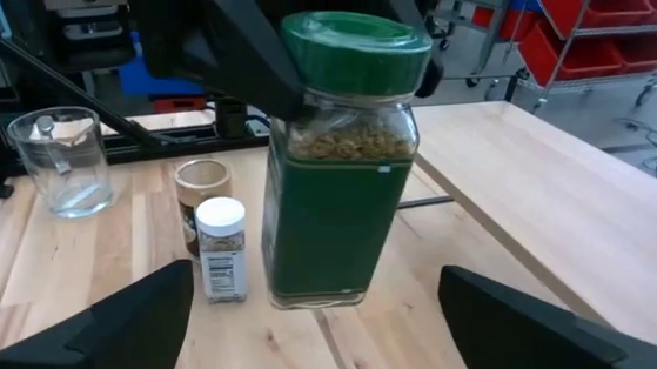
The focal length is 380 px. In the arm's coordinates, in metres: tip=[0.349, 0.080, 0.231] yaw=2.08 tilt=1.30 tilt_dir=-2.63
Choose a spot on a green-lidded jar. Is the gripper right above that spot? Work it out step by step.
Green-lidded jar: at (342, 152)
Spot straight below the gripper: below the image
Error right in the image ~ 0.008 m
Error up in the image ~ 0.026 m
Image right, in the arm's axes = (cos(yaw), sin(yaw)) = (cos(2.08), sin(2.08)) = (-0.487, 0.873)
Image up, in the arm's axes = (-sin(yaw), cos(yaw)) = (-0.873, -0.487)
Move = error right * image right + error up * image up = 0.008 * (-0.487, 0.873) + 0.026 * (-0.873, -0.487) = (-0.027, -0.006) m
Goal = tip + move = (0.349, 0.080) + (-0.027, -0.006) = (0.322, 0.074) m
Distance to move = sqrt((-0.027)**2 + (-0.006)**2) = 0.028 m
Lined up (within 0.02 m)? 0.028 >= 0.02, so no
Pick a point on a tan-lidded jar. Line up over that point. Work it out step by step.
Tan-lidded jar: at (201, 175)
Spot straight below the gripper: below the image
Error right in the image ~ -0.100 m
Error up in the image ~ 0.279 m
Image right, in the arm's axes = (cos(yaw), sin(yaw)) = (cos(2.08), sin(2.08)) = (-0.487, 0.873)
Image up, in the arm's axes = (-sin(yaw), cos(yaw)) = (-0.873, -0.487)
Move = error right * image right + error up * image up = -0.100 * (-0.487, 0.873) + 0.279 * (-0.873, -0.487) = (-0.195, -0.223) m
Goal = tip + move = (0.349, 0.080) + (-0.195, -0.223) = (0.154, -0.143) m
Distance to move = sqrt((-0.195)**2 + (-0.223)**2) = 0.296 m
Lined up to begin with (within 0.02 m)? 0.296 >= 0.02, so no
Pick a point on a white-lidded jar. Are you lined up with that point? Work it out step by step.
White-lidded jar: at (219, 215)
Spot straight below the gripper: below the image
Error right in the image ~ -0.071 m
Error up in the image ~ 0.203 m
Image right, in the arm's axes = (cos(yaw), sin(yaw)) = (cos(2.08), sin(2.08)) = (-0.487, 0.873)
Image up, in the arm's axes = (-sin(yaw), cos(yaw)) = (-0.873, -0.487)
Move = error right * image right + error up * image up = -0.071 * (-0.487, 0.873) + 0.203 * (-0.873, -0.487) = (-0.143, -0.161) m
Goal = tip + move = (0.349, 0.080) + (-0.143, -0.161) = (0.206, -0.081) m
Distance to move = sqrt((-0.143)**2 + (-0.161)**2) = 0.215 m
Lined up (within 0.02 m)? 0.215 >= 0.02, so no
